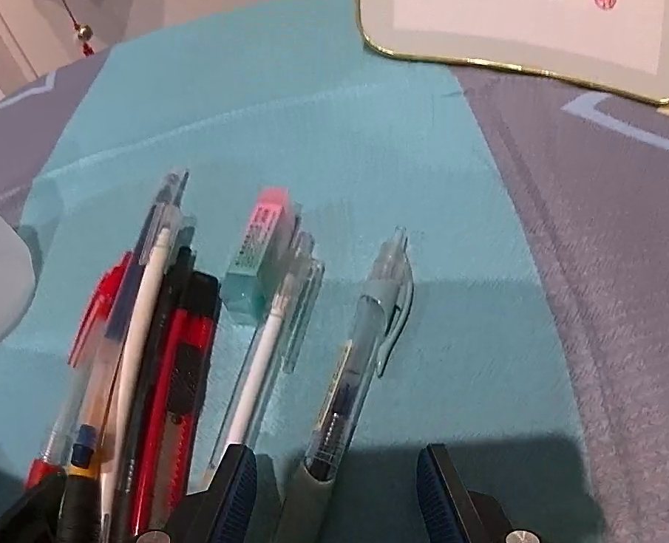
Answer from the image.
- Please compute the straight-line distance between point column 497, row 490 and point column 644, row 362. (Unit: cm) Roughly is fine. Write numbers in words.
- Seven centimetres
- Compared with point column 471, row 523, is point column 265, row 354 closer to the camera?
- No
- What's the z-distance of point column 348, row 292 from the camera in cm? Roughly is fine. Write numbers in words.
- Sixteen centimetres
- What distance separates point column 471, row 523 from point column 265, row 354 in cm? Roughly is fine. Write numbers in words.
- Nine centimetres
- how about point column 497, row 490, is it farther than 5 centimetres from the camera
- Yes
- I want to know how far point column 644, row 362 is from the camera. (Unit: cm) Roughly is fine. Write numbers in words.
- Thirteen centimetres
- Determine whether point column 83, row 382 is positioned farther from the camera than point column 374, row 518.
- Yes
